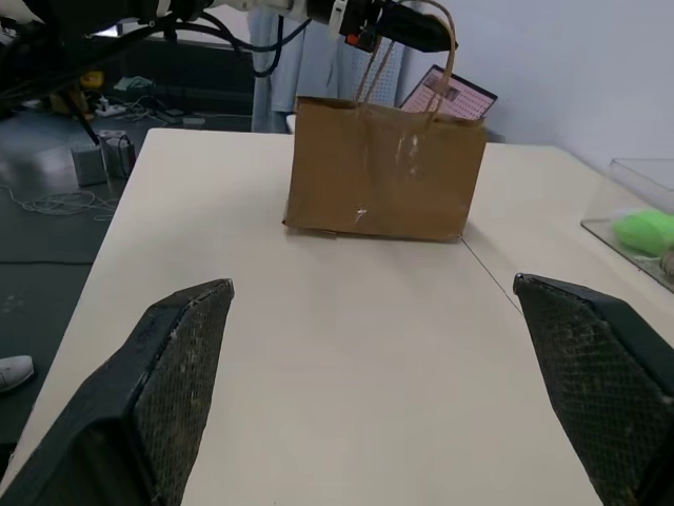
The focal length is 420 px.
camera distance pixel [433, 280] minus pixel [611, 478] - 335 millimetres
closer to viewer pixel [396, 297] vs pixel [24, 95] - pixel [24, 95]
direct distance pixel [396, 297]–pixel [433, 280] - 51 millimetres
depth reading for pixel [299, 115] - 401 millimetres
